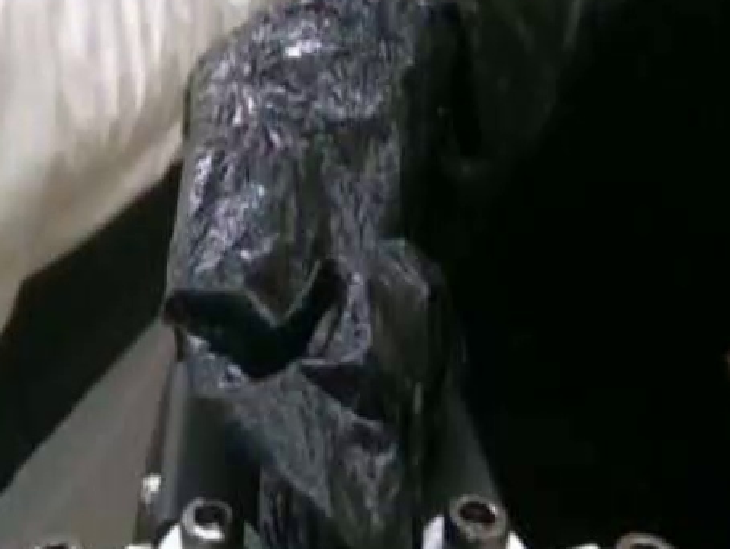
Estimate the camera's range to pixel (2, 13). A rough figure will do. 0.49 m.
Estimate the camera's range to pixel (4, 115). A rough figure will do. 0.47 m.
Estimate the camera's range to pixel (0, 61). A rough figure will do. 0.47 m.
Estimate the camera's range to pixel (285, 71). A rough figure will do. 0.12 m.
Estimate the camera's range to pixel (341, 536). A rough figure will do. 0.09 m.
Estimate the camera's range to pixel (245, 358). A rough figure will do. 0.10 m.
